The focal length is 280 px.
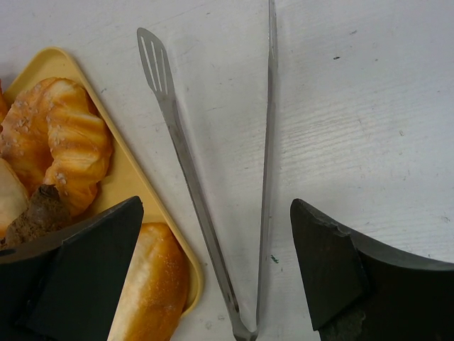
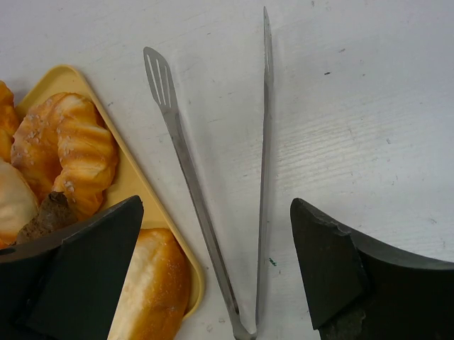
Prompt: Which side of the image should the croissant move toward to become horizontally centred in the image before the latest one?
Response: Right.

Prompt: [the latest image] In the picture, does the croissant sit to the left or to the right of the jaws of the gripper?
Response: Left.

